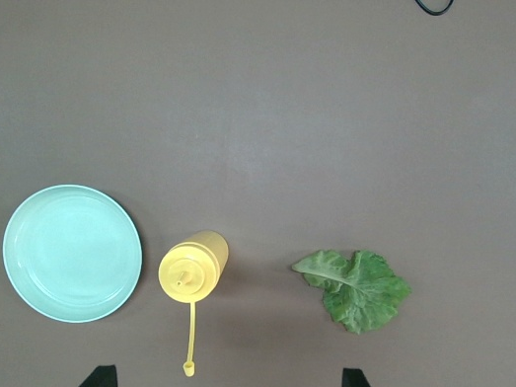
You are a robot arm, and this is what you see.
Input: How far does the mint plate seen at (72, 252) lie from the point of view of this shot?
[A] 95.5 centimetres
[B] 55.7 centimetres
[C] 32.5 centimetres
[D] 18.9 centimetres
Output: B
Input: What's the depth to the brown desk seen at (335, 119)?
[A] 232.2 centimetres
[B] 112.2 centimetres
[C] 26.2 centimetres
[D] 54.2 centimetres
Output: D
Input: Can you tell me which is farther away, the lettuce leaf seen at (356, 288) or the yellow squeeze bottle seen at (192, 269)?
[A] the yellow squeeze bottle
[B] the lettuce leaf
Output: B
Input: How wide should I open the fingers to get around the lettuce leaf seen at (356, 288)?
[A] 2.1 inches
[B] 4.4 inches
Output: B
